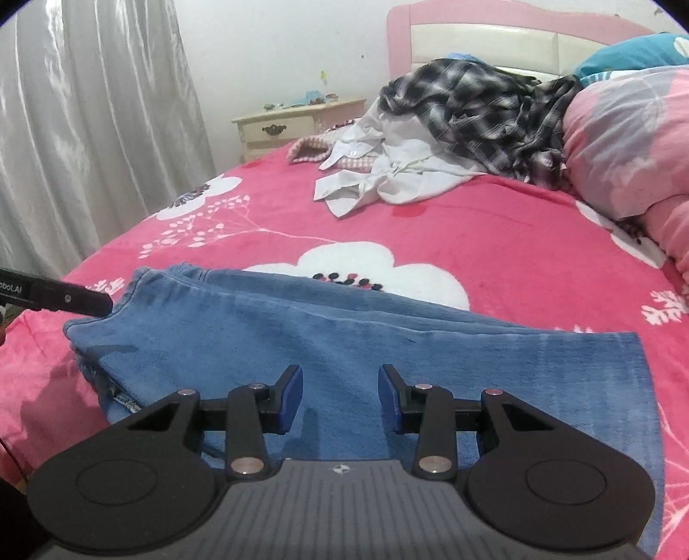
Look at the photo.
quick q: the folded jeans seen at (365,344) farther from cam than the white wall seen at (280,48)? nope
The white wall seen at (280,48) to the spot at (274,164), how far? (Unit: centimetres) 118.6 centimetres
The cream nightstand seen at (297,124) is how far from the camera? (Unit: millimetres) 1251 millimetres
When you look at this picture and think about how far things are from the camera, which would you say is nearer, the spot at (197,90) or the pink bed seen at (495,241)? the pink bed seen at (495,241)
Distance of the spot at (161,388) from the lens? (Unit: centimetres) 19.6 centimetres
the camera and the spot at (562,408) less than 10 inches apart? yep
